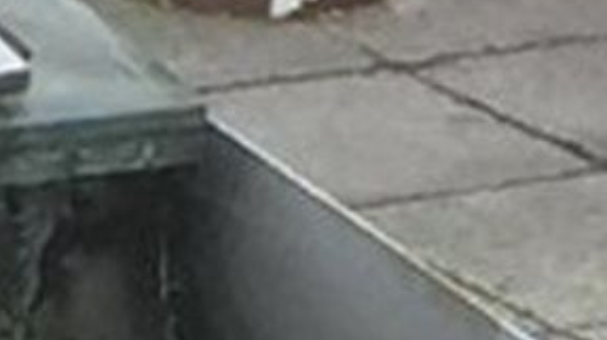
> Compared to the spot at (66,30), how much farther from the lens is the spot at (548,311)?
1.29 m
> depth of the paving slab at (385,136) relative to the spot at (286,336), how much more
1.63 m
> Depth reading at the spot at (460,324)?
1.37 m
